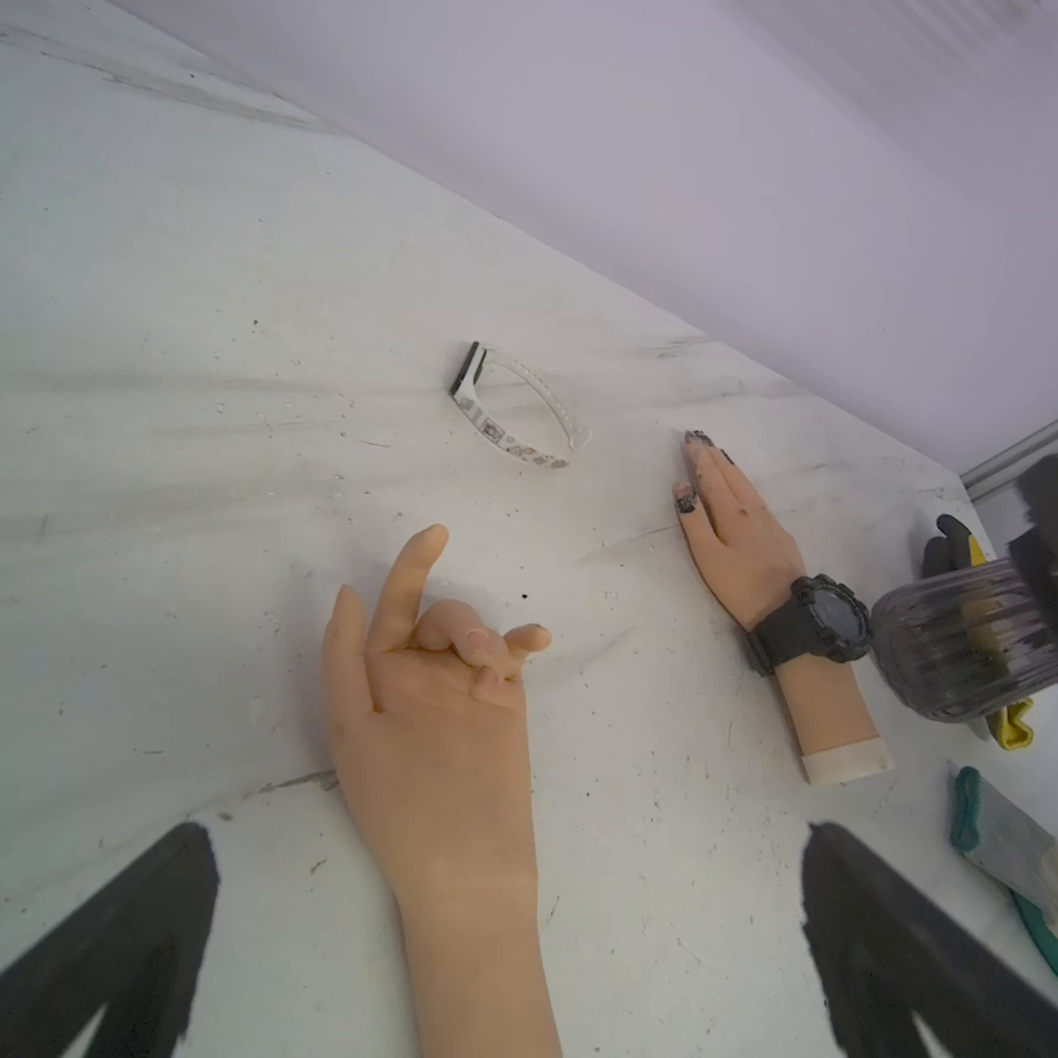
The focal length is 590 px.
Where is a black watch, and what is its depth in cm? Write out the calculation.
Pixel: (819, 622)
Edge pixels: (752, 630), (867, 613)
Size in pixels = √((867 - 752)² + (630 - 613)²) = 116 px
Physical size ≈ 7.2 cm
Distance = focal length × physical size / size in pixels = 590 × 7.2 / 116 = 36.6 cm
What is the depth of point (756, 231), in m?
0.54
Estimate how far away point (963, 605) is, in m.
0.44
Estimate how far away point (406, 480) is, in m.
0.33
